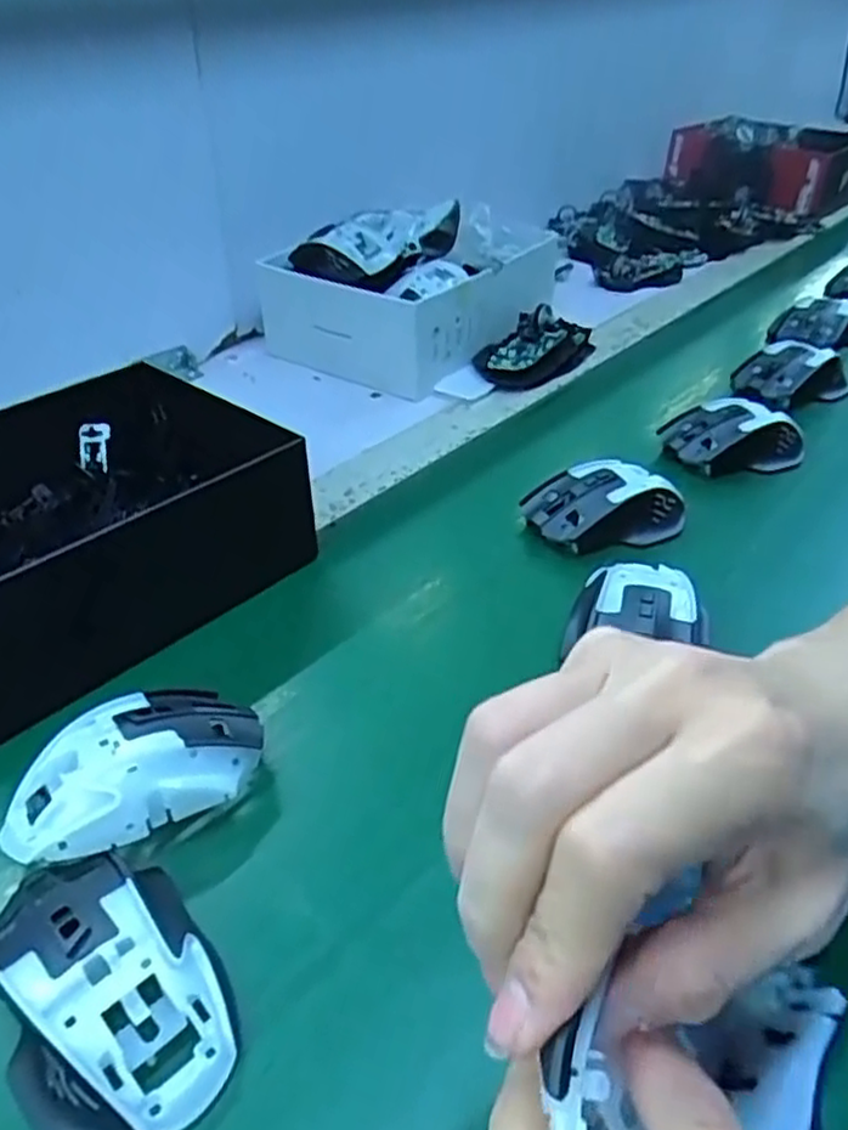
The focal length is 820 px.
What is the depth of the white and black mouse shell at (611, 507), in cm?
55.3
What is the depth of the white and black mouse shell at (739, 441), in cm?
62.4
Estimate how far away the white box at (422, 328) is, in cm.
79.0
